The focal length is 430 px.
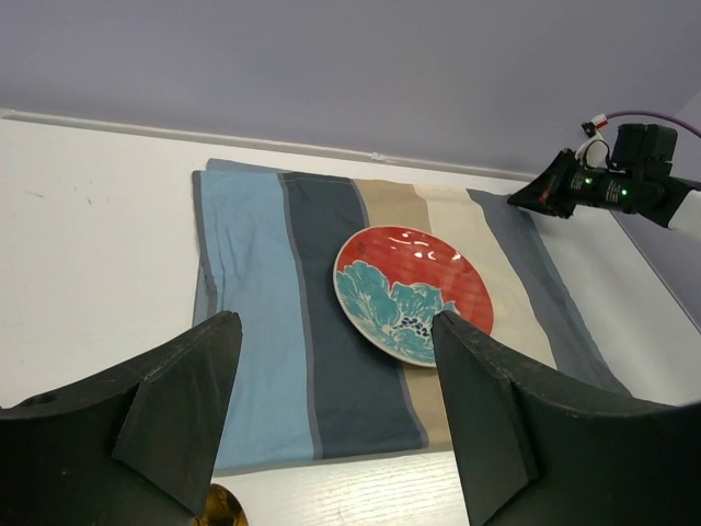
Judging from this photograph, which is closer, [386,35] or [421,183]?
[386,35]

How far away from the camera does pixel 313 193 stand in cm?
61.4

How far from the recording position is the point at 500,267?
2.100 feet

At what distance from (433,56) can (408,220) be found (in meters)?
0.24

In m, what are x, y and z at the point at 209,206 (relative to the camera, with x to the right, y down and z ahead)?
(-0.185, -0.081, 0.551)

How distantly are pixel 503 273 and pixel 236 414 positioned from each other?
0.43 metres

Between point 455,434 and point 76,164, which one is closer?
point 455,434

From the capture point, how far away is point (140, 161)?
570 mm

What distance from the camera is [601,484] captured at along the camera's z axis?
0.06 meters

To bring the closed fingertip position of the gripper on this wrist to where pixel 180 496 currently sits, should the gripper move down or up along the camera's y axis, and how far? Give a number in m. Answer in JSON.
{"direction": "down", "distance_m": 0.037}

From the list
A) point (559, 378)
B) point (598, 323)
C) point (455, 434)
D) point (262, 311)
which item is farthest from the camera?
point (598, 323)

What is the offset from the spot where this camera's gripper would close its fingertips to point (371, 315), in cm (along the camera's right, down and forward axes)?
(2.8, 3.8, 36.3)

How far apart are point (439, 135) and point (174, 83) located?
0.43 metres

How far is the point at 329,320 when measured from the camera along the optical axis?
489 millimetres

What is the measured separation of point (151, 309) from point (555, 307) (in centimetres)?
54.1

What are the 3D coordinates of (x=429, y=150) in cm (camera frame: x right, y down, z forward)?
(13.8, -21.4, 77.3)

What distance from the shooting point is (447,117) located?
2.367ft

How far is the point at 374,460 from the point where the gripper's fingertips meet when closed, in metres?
0.32

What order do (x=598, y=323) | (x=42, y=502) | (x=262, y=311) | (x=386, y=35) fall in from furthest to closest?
(x=598, y=323) → (x=386, y=35) → (x=262, y=311) → (x=42, y=502)

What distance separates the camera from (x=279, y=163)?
0.65m

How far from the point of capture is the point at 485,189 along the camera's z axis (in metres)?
0.78

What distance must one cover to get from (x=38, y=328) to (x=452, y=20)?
24.43 inches

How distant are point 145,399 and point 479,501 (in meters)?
0.08

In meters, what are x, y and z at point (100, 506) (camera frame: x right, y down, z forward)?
(-0.043, 0.040, 0.072)

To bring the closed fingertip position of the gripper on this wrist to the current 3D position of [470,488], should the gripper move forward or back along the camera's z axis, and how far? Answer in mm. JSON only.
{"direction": "back", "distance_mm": 42}

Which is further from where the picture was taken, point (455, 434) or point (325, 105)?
point (325, 105)

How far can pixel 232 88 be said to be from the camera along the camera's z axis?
0.61m
